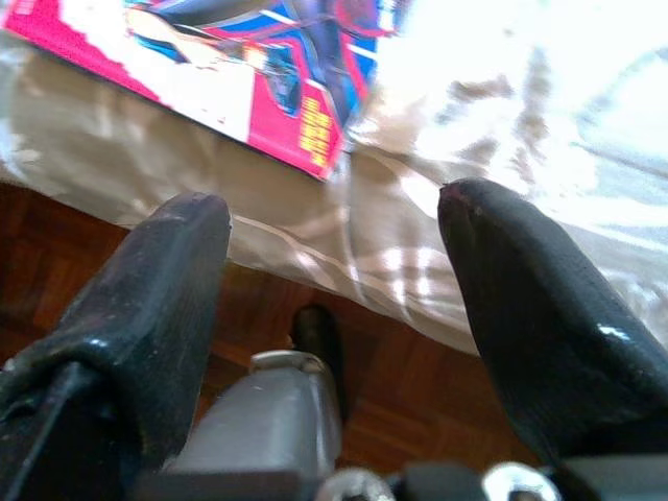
How far back from the lens is pixel (x=329, y=50)?
Answer:
23.0 centimeters
how far apart pixel (x=444, y=154) and pixel (x=289, y=208)
Answer:
9.6 centimeters
Would you say pixel (x=394, y=312) sits under 53 centimeters away from the camera? (Y/N)
Answer:
Y
In this picture, how far from the camera is pixel (x=234, y=75)?
Answer:
23.5 centimeters
Less than 32 centimeters between the lens and pixel (x=289, y=208)? (Y/N)
Answer:
Y
Report the depth value at pixel (x=444, y=154).
Answer:
24.0 centimeters
Tell me the distance between the camera and pixel (x=172, y=141).
Answer:
25.3 centimeters
